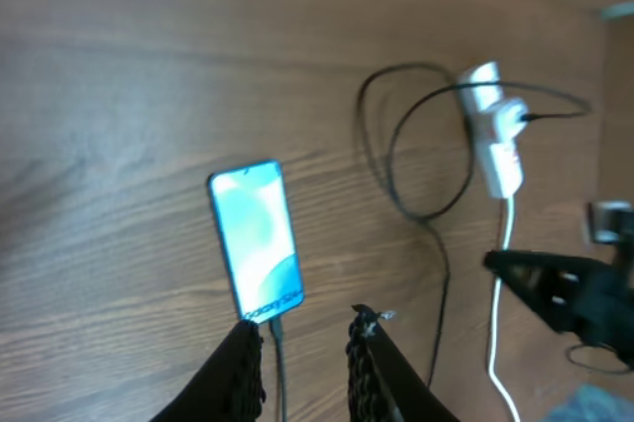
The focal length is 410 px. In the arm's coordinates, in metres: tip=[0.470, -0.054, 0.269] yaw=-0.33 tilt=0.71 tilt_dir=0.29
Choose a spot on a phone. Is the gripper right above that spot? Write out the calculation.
Phone: pixel (247, 188)
Going straight down, the gripper lands at: (91, 218)
Offset right in the picture: about 0.134 m
Offset up in the picture: about 0.022 m
Picture right, in the arm's axes = (cos(yaw), sin(yaw)) = (cos(-0.33), sin(-0.33)) = (0.946, -0.324)
Picture up, in the arm's axes = (-sin(yaw), cos(yaw)) = (0.324, 0.946)
Move = offset right * picture right + offset up * picture up = 0.134 * (0.946, -0.324) + 0.022 * (0.324, 0.946) = (0.134, -0.023) m
New position = tip + move = (0.470, -0.054) + (0.134, -0.023) = (0.604, -0.077) m
Distance to move = sqrt(0.134^2 + (-0.023)^2) = 0.136 m
Lined up (within 0.02 m)? 0.136 >= 0.02, so no
